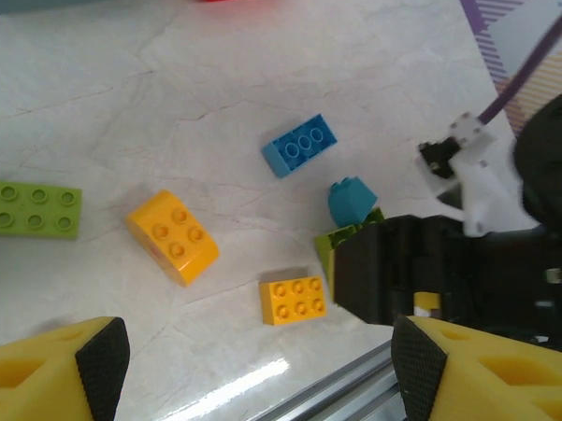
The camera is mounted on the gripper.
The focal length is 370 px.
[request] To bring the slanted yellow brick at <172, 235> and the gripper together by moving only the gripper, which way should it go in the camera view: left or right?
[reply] left
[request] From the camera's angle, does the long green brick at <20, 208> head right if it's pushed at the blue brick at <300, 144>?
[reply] yes
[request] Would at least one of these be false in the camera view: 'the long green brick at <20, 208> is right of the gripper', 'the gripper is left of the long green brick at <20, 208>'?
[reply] yes
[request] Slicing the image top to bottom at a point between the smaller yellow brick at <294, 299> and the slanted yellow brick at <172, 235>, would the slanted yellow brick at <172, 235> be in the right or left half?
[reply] left
